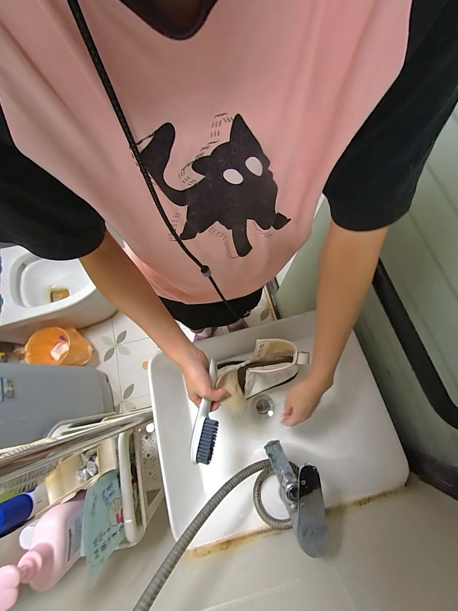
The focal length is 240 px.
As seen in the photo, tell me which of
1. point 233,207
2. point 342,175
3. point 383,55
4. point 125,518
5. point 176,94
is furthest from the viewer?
point 125,518

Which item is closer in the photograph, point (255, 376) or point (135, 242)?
point (135, 242)

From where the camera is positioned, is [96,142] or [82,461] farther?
[82,461]

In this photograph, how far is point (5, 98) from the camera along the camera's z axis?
147 millimetres

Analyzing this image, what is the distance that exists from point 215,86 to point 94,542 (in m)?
0.556

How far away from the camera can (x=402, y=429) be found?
483 mm

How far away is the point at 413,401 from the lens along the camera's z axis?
44.9 cm

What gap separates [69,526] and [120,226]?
1.385ft

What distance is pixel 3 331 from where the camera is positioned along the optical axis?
3.860 ft

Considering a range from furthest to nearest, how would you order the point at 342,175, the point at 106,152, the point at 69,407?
the point at 69,407 → the point at 342,175 → the point at 106,152

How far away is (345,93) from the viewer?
16.9 cm

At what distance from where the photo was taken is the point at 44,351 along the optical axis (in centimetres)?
111.1

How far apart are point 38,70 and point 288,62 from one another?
16.4 centimetres

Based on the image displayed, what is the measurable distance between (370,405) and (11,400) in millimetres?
928

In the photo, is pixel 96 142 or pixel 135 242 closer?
pixel 96 142

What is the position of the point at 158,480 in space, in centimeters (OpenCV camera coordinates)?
(-20.4, 50.6, 68.2)

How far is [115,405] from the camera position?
1199 mm

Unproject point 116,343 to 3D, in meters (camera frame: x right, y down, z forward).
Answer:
(-0.626, 0.214, 1.317)

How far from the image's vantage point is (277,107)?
192mm

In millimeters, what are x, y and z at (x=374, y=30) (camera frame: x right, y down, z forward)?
(86, -163, 140)

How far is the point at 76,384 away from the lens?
36.25 inches

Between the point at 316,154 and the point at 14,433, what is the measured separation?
3.008ft

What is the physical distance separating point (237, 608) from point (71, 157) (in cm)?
55.6
